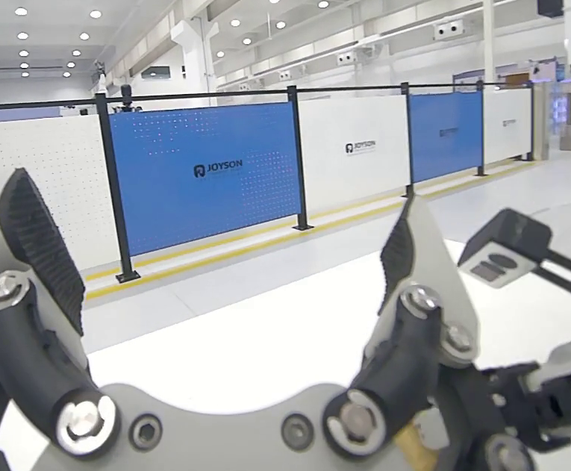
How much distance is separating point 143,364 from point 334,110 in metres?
2.884

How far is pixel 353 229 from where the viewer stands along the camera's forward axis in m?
2.919

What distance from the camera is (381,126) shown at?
3398mm

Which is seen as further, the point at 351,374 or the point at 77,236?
the point at 77,236

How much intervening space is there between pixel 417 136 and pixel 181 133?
2.540m

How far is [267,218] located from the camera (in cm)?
282.0

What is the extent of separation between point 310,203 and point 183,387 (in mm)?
2675

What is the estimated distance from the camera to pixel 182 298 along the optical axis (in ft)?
6.301

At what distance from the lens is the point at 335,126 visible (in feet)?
10.068

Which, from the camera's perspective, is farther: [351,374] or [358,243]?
[358,243]

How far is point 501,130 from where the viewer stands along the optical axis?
180.97 inches

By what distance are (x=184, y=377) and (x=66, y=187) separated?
1860 mm

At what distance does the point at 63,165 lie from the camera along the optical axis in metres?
1.845

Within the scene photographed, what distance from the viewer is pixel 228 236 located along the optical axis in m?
2.658

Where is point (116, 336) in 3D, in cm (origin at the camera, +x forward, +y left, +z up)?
(162.6, 77.9, -47.0)

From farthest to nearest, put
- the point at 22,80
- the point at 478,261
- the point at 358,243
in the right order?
the point at 22,80, the point at 358,243, the point at 478,261

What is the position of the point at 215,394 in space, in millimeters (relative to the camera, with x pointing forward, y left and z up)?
(446, 84, -189)

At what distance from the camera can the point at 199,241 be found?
2.506 metres

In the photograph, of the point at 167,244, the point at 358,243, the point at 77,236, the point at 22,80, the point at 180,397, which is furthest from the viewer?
the point at 22,80

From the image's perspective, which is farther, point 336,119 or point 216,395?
point 336,119

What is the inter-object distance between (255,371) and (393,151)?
3.438m

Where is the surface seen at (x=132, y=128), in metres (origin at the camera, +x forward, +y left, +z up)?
(2.048, 0.944, 0.652)

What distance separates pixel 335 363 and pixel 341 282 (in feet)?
0.748
